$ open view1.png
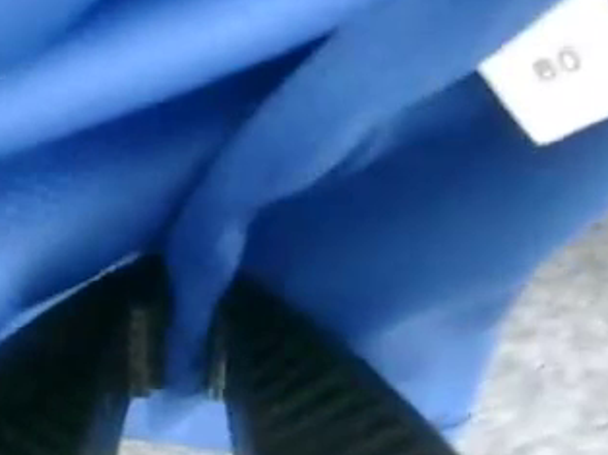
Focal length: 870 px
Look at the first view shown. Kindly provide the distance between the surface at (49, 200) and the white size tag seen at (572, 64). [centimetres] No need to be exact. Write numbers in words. seven centimetres
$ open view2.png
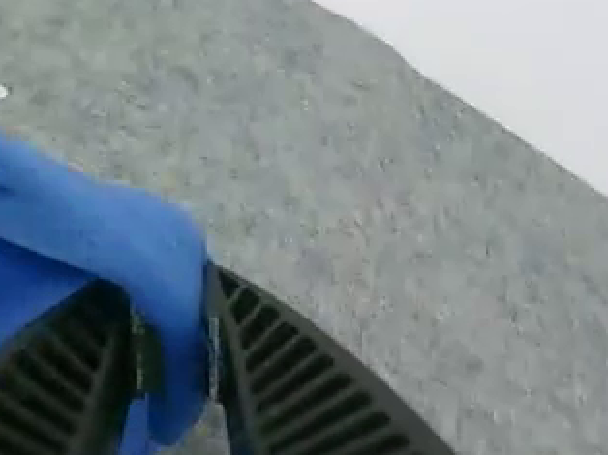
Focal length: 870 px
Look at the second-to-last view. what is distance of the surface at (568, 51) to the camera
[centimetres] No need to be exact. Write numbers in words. ten centimetres
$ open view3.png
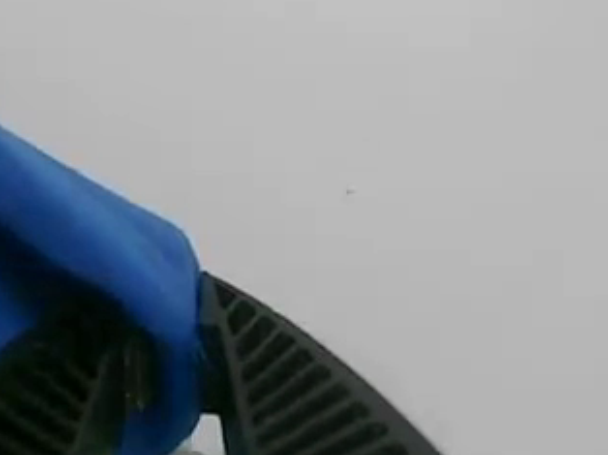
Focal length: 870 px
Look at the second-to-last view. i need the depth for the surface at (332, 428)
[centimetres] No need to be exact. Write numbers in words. ten centimetres
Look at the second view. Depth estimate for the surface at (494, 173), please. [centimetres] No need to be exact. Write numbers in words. forty-four centimetres
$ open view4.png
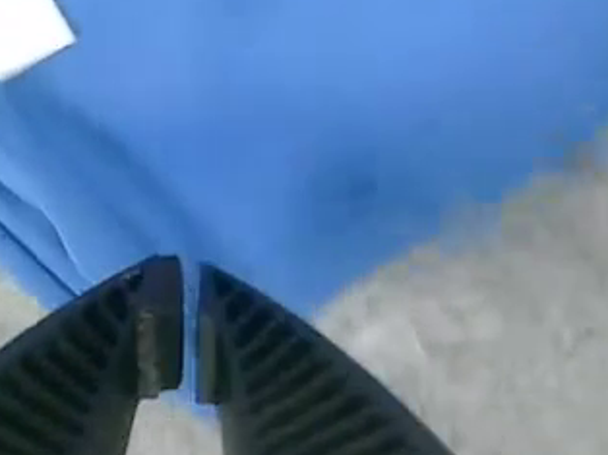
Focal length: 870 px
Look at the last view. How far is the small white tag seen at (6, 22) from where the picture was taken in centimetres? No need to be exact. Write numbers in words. sixteen centimetres
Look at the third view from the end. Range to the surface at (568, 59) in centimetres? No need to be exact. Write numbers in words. forty-four centimetres
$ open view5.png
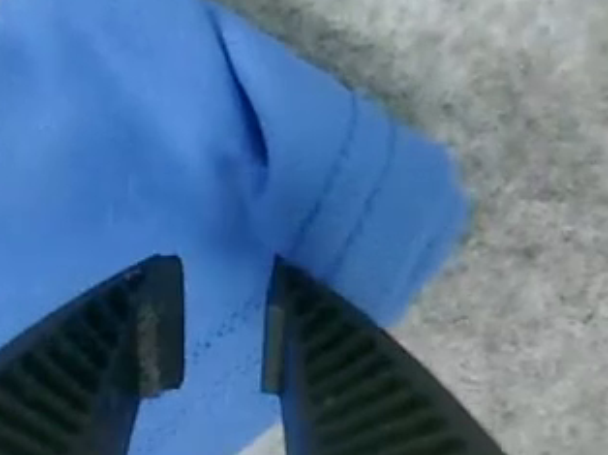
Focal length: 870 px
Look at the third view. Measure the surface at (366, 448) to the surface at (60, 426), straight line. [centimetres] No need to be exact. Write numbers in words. three centimetres
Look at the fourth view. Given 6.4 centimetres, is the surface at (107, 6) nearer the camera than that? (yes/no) no
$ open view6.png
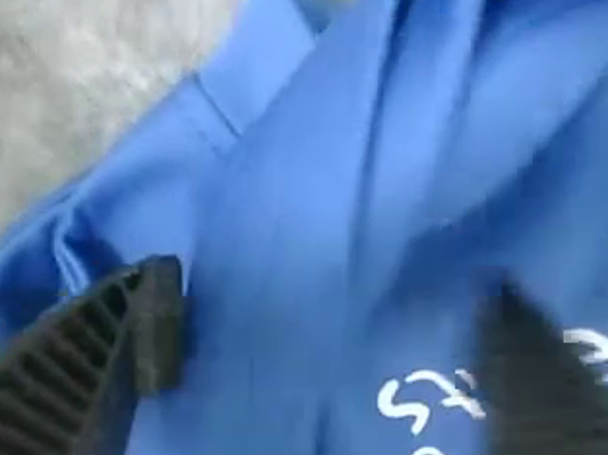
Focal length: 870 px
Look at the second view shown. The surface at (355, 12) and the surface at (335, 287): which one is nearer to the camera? the surface at (335, 287)
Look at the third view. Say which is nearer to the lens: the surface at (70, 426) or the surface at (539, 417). the surface at (70, 426)
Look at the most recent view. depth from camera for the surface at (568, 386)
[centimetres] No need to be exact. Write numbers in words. eleven centimetres
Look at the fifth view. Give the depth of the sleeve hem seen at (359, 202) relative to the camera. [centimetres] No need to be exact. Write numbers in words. thirteen centimetres
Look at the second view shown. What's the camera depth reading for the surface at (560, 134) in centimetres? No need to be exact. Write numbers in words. forty-seven centimetres
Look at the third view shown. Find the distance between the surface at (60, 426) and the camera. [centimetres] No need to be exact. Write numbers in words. ten centimetres
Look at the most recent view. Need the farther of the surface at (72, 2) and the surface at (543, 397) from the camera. the surface at (72, 2)
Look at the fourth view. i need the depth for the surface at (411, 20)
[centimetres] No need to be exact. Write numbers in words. seventeen centimetres
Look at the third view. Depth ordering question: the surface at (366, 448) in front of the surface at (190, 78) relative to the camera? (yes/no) yes
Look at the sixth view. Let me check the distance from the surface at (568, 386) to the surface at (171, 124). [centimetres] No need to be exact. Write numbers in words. seven centimetres
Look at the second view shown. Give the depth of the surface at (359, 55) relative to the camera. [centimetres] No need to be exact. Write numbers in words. forty-three centimetres
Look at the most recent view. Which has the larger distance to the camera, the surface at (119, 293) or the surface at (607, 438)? the surface at (119, 293)
